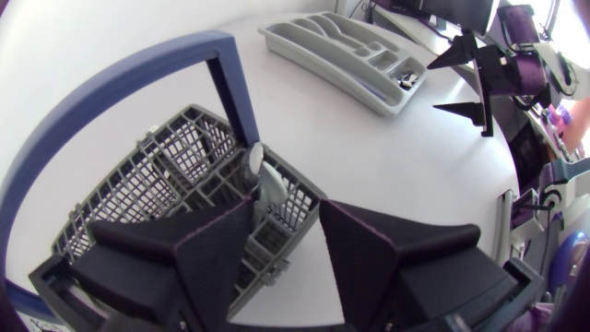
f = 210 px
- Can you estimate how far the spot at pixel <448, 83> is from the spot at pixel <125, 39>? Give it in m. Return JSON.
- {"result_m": 0.91}
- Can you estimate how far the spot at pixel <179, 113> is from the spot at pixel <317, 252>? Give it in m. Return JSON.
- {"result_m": 0.20}
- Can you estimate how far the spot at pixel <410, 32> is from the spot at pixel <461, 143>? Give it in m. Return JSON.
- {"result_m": 0.68}
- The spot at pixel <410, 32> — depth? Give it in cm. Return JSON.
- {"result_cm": 71}
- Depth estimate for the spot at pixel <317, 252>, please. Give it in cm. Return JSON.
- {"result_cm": 22}
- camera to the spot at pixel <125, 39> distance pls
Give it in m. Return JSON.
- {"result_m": 0.36}
